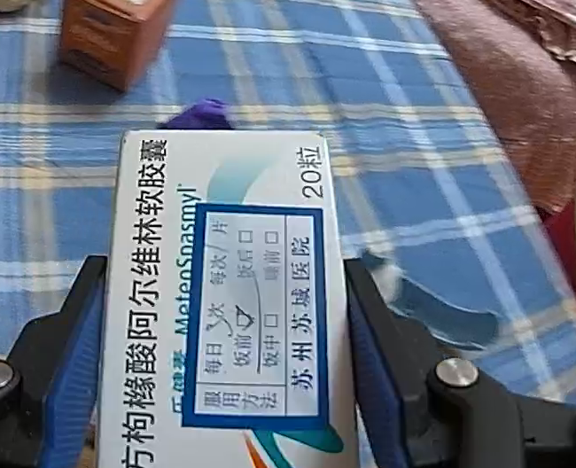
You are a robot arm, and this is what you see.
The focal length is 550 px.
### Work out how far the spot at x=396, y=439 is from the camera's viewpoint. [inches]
About 3.1 inches from the camera.

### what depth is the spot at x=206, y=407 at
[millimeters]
Roughly 99 millimeters from the viewpoint.

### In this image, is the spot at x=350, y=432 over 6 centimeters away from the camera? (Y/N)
Y.

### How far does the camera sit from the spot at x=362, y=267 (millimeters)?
Around 117 millimeters.

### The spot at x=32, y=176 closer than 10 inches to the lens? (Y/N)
Y.

